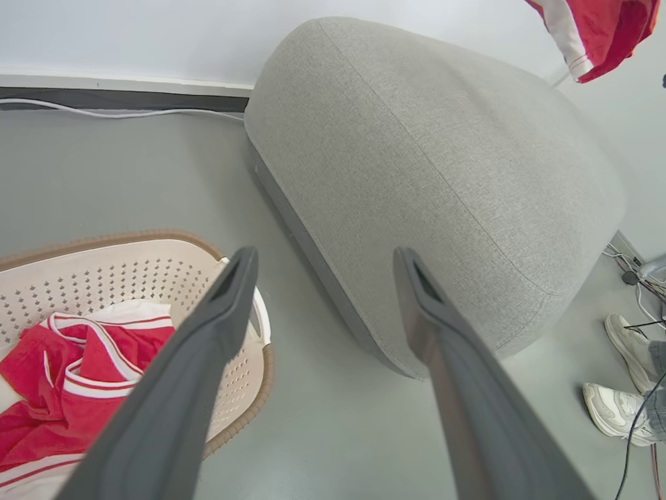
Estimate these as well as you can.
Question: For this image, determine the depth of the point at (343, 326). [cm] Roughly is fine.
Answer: I'd estimate 56 centimeters.

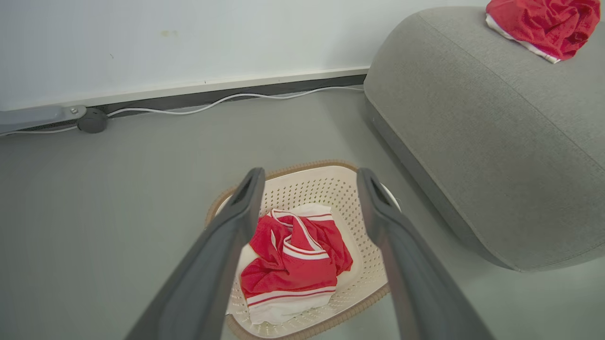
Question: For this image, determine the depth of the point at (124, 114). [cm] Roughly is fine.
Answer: I'd estimate 52 centimeters.

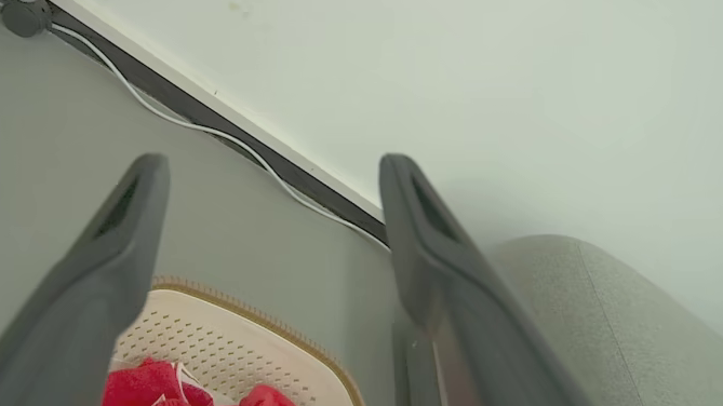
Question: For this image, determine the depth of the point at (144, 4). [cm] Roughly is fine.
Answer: I'd estimate 59 centimeters.

